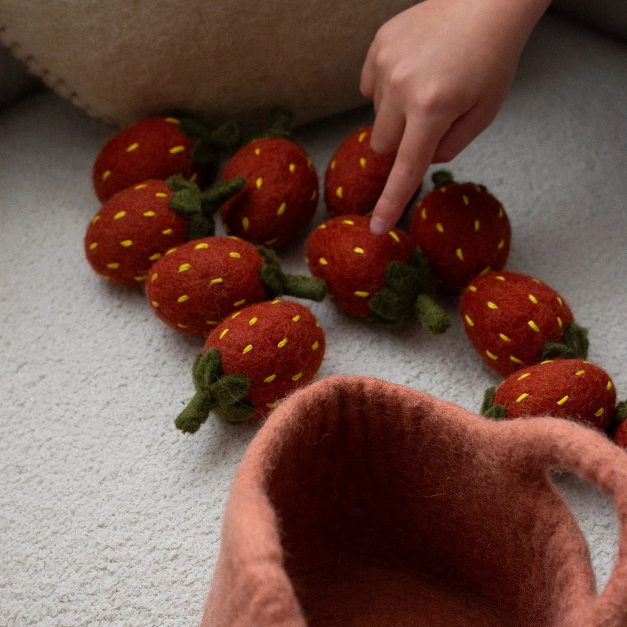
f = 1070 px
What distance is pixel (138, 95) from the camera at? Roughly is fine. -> 60 centimeters
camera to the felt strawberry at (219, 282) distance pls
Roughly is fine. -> 51 centimeters
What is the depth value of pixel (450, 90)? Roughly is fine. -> 49 centimeters
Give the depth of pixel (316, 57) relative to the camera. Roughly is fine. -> 60 centimeters
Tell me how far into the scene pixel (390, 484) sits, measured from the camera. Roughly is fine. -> 45 centimeters
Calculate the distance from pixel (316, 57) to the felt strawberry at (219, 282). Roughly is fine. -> 16 centimeters
